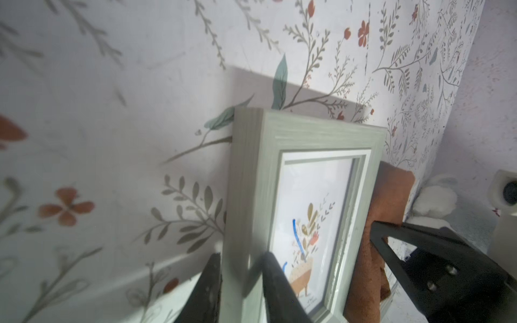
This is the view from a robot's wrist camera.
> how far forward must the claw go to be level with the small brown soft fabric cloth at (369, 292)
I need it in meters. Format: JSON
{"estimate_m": 0.040}
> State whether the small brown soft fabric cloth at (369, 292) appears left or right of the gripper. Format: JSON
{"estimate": "right"}
